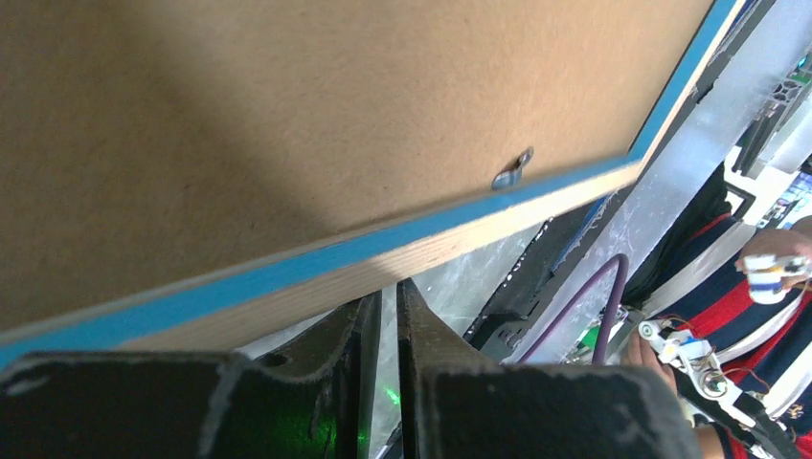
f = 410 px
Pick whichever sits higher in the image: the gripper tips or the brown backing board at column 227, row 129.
the brown backing board at column 227, row 129
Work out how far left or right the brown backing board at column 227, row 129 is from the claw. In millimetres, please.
27 millimetres to the left
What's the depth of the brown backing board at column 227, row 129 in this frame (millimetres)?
76 millimetres
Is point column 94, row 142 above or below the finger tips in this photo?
above
